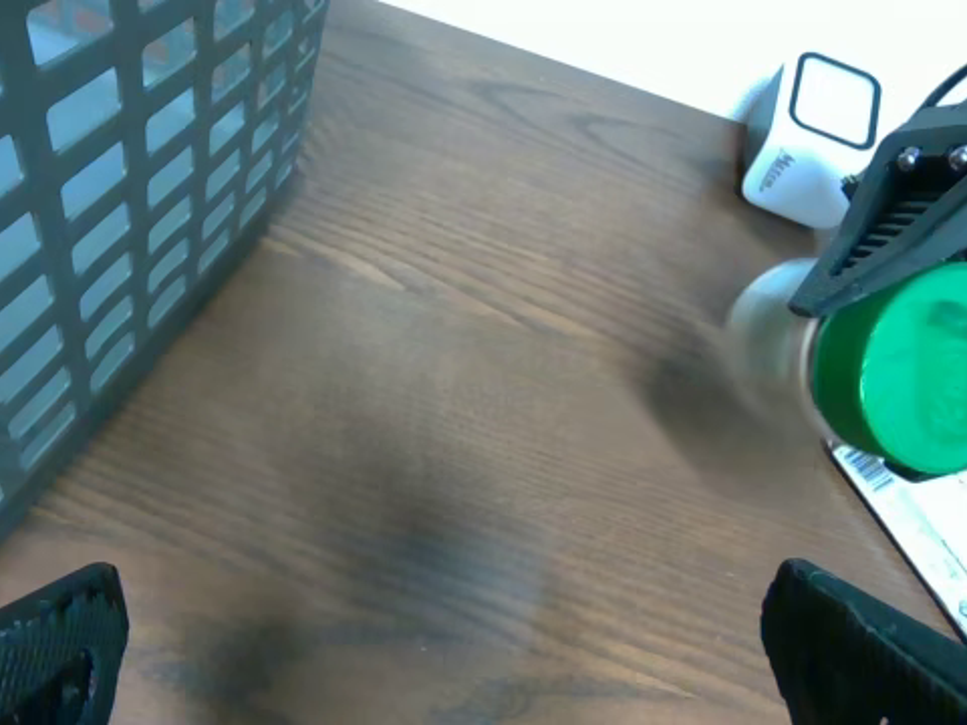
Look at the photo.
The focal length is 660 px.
the green-lidded jar distance (gripper tips) - 0.18 metres
